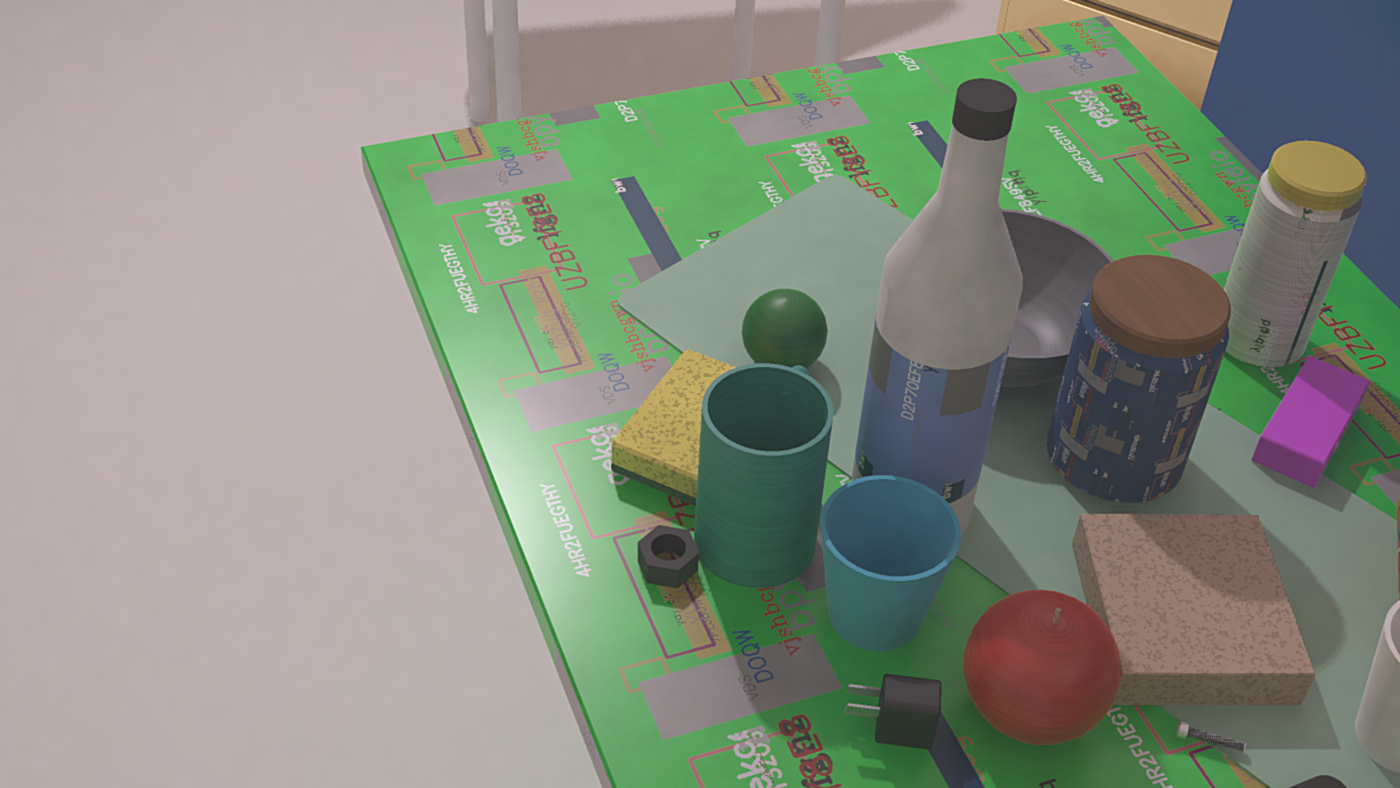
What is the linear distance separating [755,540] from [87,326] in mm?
1350

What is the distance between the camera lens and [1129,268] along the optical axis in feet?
3.31

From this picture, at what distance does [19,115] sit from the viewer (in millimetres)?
2369

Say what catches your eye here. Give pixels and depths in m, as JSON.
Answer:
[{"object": "bolt", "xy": [1208, 737], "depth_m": 0.924}, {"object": "nut", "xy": [668, 544], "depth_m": 1.010}]

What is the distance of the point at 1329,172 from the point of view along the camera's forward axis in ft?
3.50

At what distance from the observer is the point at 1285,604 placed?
3.165 feet

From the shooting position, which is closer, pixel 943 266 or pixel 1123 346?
pixel 943 266

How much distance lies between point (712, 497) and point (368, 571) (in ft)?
3.02

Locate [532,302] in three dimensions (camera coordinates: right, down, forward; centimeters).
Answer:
(-11.6, -6.4, 117.5)

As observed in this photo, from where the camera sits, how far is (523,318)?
3.813ft

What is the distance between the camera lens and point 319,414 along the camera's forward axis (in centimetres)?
196.8

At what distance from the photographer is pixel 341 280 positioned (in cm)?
214.2

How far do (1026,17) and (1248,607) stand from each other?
47.15 inches

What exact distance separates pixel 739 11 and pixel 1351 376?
4.643 feet

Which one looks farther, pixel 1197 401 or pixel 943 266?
pixel 1197 401

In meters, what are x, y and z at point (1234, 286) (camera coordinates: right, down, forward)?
(0.358, -0.072, 1.133)

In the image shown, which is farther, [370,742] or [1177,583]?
[370,742]

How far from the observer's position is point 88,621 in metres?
1.74
